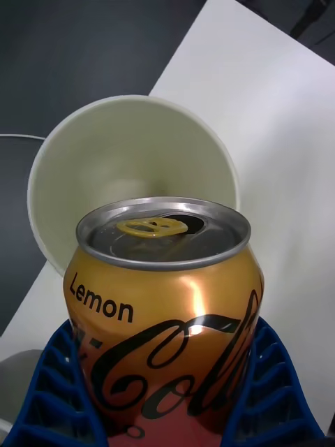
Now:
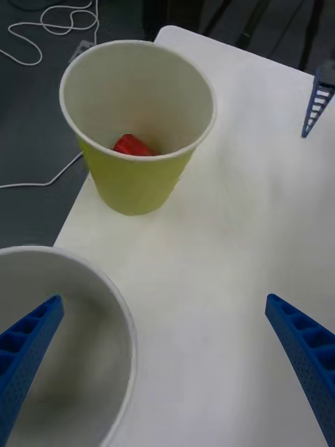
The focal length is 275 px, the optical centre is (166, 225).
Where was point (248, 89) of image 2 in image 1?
[297, 112]
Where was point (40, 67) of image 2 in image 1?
out of view
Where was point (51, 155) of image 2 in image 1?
[62, 105]
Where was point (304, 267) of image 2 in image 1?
[296, 351]
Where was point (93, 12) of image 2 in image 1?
out of view
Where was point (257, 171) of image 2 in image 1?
[277, 228]
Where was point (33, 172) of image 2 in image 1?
[39, 122]
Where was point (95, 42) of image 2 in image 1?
out of view
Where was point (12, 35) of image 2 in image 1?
out of view
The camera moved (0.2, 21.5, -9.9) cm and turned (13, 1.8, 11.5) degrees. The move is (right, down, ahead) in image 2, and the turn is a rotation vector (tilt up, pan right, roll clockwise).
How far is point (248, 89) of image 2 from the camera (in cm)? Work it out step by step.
Match in image 1: (297, 112)
Lens distortion: small
Without the rotation = (297, 112) rotated by (-13, -1.8, -11.5) degrees = (261, 160)
Shift in y = 160 − 89 = 71 px
Pixels from centre = 160 − 225 = -65 px
Depth = (focal length × move down − pixels from centre × move ahead) / shift = (275 × 21.5 − (-65) × (-9.9)) / 71 = (5912.5 − 643.5) / 71 = 5269 / 71 = 74.2 cm
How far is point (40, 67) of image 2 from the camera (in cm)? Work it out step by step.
Match in image 1: out of view, so can't triangulate
Estimated depth ≈ 167.2 cm
